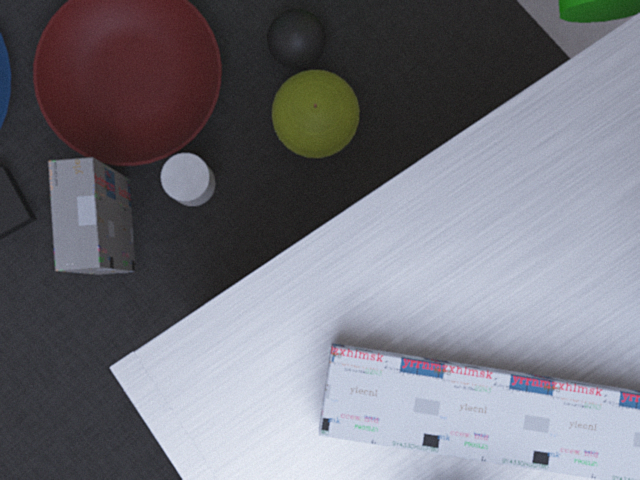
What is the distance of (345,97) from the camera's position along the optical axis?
95.0 centimetres

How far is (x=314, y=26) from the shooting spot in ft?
3.182

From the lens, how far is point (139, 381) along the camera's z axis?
1.911 ft

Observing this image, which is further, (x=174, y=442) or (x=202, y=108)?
(x=202, y=108)

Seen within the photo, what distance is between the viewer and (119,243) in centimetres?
93.6

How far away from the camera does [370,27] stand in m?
1.020

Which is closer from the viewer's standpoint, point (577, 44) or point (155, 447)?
point (155, 447)

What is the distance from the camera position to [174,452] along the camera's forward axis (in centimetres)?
58.0

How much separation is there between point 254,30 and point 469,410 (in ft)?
1.894

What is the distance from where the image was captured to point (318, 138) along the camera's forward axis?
947 mm

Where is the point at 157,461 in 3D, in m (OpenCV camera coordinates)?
(-0.156, 0.213, 0.998)

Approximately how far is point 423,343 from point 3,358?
22.01 inches

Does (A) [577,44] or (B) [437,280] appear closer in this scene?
(B) [437,280]

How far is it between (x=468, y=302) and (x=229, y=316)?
0.443ft

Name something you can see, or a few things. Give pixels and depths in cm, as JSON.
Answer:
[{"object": "cylinder", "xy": [188, 179], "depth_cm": 95.7}, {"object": "bowl", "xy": [127, 77], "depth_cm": 101.4}]

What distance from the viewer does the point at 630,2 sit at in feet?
2.270

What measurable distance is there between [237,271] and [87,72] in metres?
0.244

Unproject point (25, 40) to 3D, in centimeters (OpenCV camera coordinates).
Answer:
(-29.0, -19.6, 102.0)
